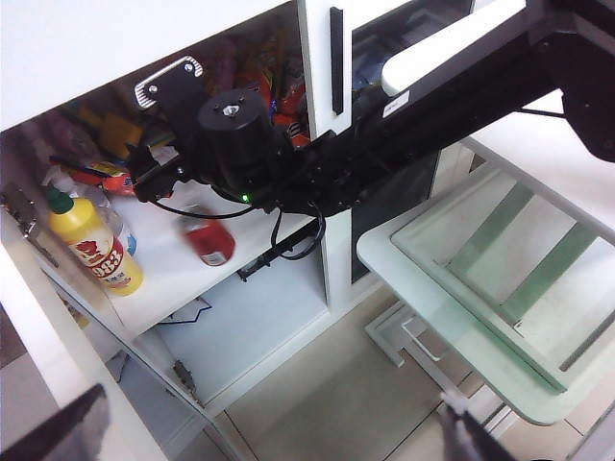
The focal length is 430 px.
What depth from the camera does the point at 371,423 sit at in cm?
106.0

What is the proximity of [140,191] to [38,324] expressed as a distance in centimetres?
22.1

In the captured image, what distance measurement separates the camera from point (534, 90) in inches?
10.57

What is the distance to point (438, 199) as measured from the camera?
0.935 metres

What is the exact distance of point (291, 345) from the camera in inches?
44.52

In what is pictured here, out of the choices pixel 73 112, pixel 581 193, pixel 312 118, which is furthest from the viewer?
pixel 73 112

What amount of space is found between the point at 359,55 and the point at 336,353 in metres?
0.741

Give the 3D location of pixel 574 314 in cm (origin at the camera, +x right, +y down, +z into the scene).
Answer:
(45.0, 14.4, 76.3)

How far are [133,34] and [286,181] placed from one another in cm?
19.0

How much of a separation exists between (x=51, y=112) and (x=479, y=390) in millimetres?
1107

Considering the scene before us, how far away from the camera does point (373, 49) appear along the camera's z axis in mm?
901

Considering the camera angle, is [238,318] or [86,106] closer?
[86,106]

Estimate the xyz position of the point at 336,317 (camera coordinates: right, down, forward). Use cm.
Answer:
(5.8, 23.7, 120.3)

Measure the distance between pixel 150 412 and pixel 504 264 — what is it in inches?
33.54

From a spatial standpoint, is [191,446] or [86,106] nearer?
[86,106]

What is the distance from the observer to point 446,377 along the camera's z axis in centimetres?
110.1

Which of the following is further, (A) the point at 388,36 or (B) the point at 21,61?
(A) the point at 388,36

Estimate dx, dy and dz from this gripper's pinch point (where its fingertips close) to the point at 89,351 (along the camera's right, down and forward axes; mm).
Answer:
(-143, 43, 201)

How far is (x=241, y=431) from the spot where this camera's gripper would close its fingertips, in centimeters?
108.5

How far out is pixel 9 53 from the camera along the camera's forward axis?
0.341 meters

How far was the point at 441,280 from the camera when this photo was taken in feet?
2.675

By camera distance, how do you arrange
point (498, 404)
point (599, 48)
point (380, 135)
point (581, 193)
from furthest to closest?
point (498, 404) → point (581, 193) → point (380, 135) → point (599, 48)

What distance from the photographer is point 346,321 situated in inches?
48.01

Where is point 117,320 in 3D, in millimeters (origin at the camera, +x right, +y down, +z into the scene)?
(-312, 140, 690)

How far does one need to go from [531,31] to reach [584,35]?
1.23 inches

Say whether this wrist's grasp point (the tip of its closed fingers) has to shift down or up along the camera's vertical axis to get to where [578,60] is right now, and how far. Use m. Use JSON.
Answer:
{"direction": "up", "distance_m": 0.132}

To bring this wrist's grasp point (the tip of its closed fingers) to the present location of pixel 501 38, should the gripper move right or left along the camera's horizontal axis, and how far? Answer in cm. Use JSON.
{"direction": "right", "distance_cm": 12.6}
